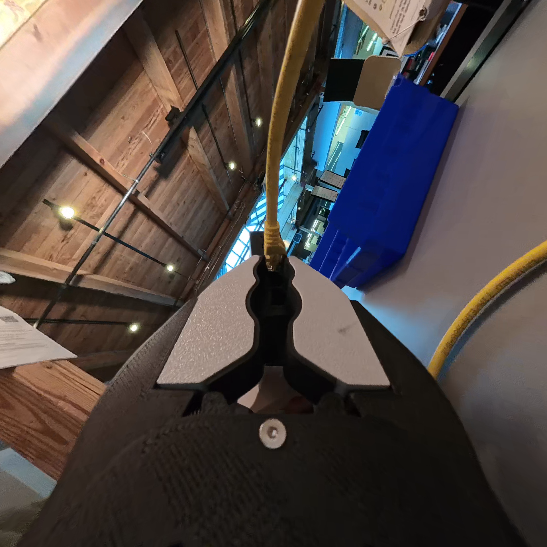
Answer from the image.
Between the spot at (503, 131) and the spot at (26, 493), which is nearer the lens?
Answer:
the spot at (503, 131)
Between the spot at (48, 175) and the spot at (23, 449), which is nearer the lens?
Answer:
the spot at (23, 449)
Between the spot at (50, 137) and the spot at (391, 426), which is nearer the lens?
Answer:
the spot at (391, 426)
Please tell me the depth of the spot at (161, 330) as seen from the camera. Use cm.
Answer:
about 7.9 centimetres
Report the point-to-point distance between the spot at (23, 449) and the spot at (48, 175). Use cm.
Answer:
about 262.5 centimetres
